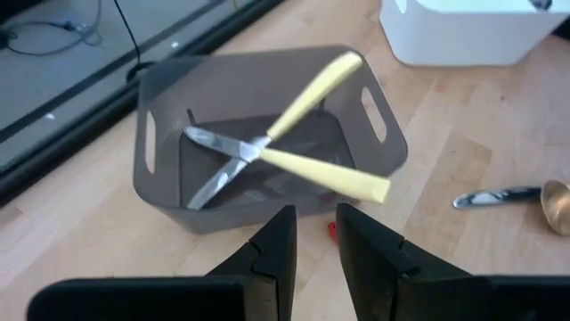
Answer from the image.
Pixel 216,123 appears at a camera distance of 313 millimeters.
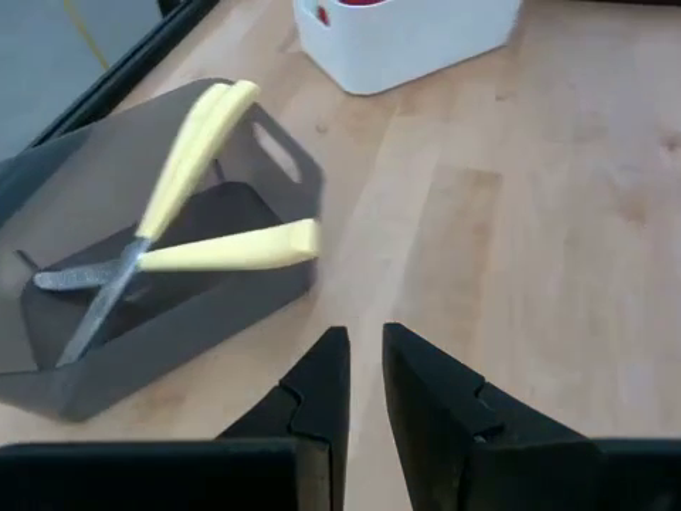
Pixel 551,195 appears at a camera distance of 326 millimeters.
